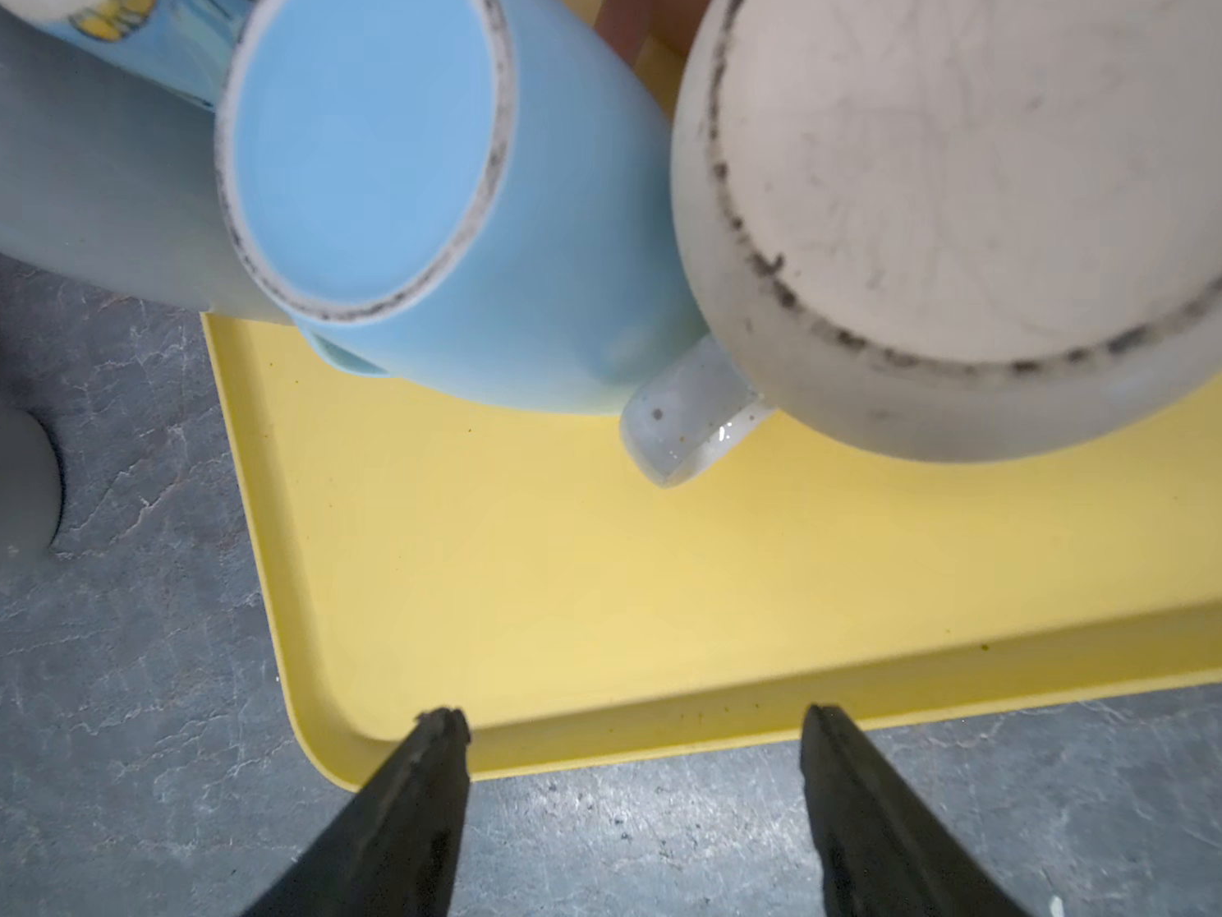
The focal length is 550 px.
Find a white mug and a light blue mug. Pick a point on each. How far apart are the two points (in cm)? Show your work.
White mug: at (1027, 158), depth ≈ 6.3 cm
Light blue mug: at (442, 148), depth ≈ 7.6 cm
Gap in the image plane ≈ 7.2 cm
Depth gap = 7.6 − 6.3 = 1.3 cm
Straight-line distance = √(gap in the image plane² + depth gap²) = √(7.2² + 1.3²) = 7.3 cm
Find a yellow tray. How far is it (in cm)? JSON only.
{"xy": [485, 573], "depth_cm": 19.6}
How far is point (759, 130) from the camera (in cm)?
7.2
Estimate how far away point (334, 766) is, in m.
0.206
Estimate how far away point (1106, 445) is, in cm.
13.6
